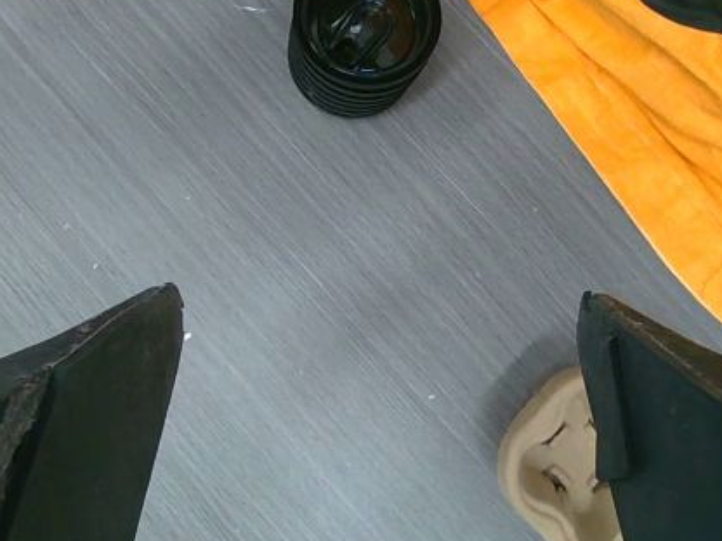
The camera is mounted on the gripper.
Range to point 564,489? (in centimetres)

about 45.3 cm

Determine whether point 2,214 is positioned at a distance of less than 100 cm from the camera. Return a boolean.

true

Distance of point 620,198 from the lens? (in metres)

about 0.488 m

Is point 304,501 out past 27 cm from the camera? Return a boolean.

true

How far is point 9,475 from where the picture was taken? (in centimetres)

about 8.7 cm

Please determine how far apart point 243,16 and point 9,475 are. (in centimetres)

about 45.8 cm

